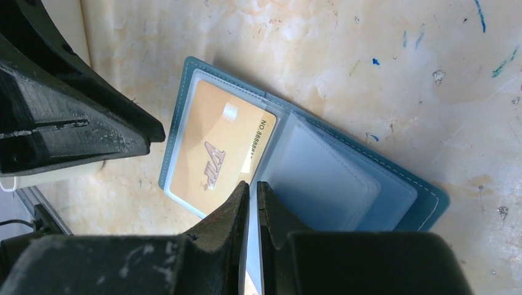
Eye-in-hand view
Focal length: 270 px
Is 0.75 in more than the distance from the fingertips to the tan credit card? No
